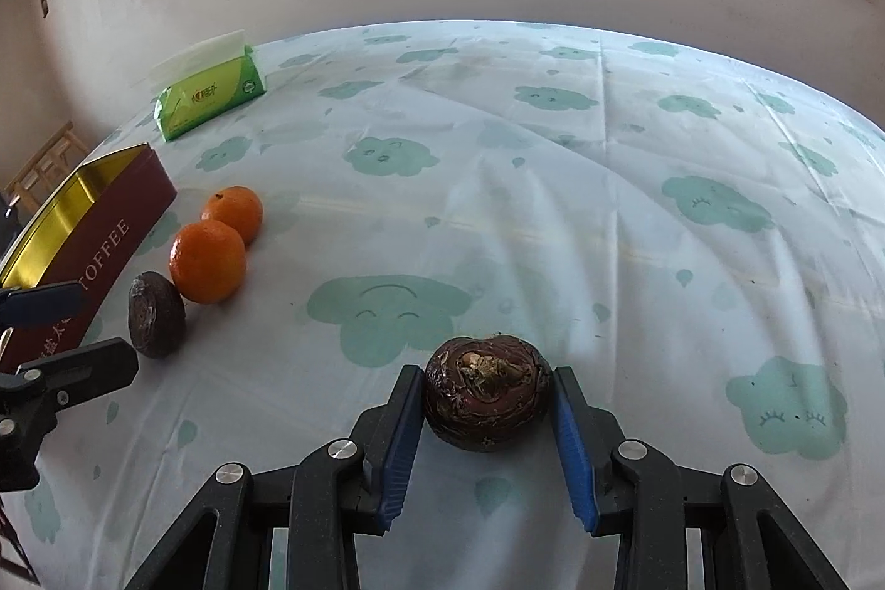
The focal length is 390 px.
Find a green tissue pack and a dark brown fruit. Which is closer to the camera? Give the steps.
Green tissue pack: at (220, 81), depth ≈ 30.3 cm
Dark brown fruit: at (488, 387), depth ≈ 10.2 cm
Comparison: 10.2 < 30.3
Closer to the camera: dark brown fruit
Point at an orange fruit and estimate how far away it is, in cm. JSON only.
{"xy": [209, 251], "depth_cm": 14.0}
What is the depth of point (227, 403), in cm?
12.5
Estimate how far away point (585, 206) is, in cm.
18.6
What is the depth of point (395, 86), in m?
0.304
